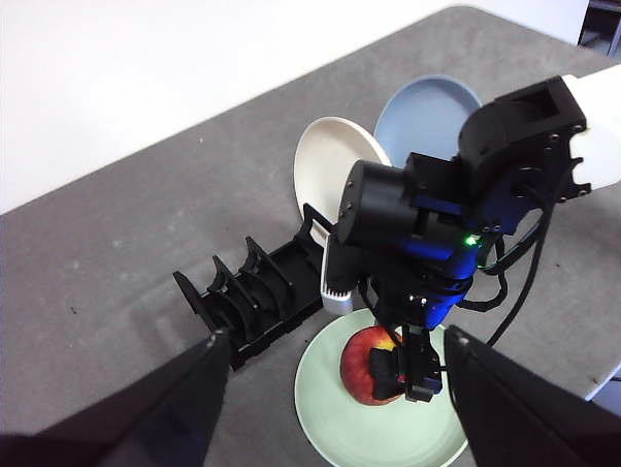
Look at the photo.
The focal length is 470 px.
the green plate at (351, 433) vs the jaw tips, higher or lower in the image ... lower
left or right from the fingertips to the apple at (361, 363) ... right
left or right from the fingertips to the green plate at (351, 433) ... right
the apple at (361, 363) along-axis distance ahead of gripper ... 30.9 cm
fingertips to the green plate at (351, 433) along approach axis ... 28.6 cm
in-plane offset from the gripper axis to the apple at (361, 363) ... right 2.6 cm, down 21.6 cm
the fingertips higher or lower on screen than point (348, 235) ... lower
